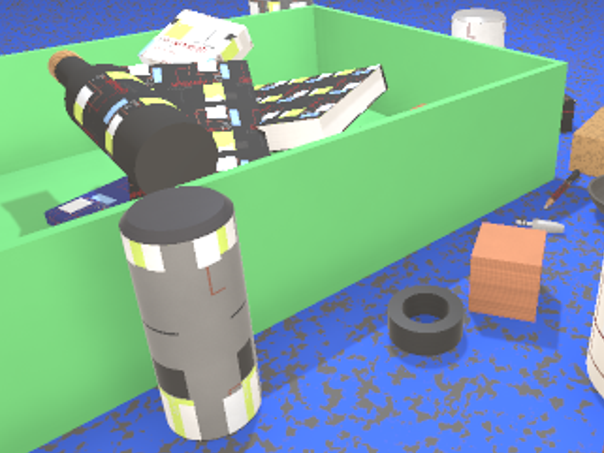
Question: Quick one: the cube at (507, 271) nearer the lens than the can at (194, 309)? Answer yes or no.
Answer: No

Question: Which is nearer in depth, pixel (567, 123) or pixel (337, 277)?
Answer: Pixel (337, 277)

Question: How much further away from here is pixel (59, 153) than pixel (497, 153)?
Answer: 0.196 m

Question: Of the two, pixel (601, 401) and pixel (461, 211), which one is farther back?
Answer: Pixel (461, 211)

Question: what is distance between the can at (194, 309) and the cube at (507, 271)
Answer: 0.207 m

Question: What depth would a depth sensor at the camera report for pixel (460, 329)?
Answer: 0.395 m

